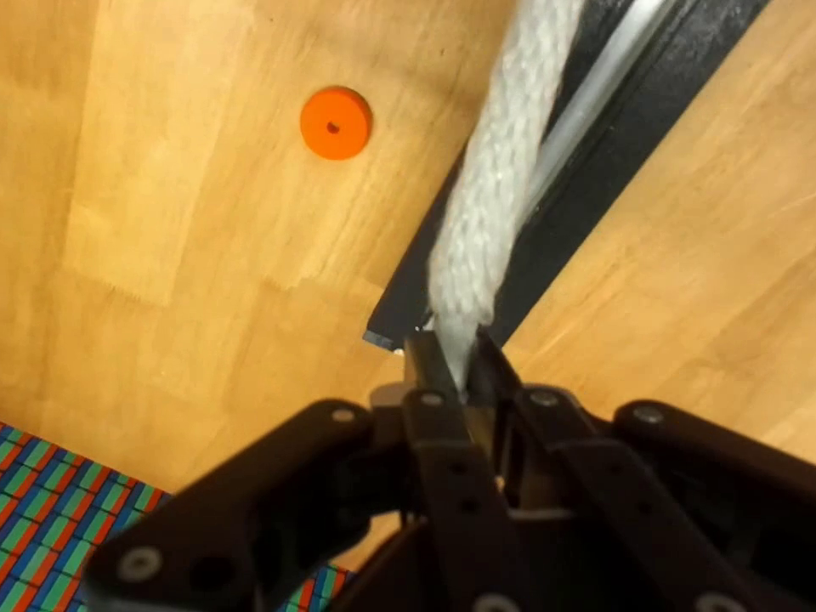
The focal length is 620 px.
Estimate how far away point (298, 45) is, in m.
0.312
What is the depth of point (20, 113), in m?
0.369
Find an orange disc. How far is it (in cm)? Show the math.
Pixel: (337, 117)
Endpoints: (335, 87), (335, 159)
Size in pixels = 159 - 87 = 72 px
Actual size ≈ 3.6 cm
Depth = focal length · actual size / size in pixels = 620 · 3.6 / 72 = 31.0 cm
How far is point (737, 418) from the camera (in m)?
0.390
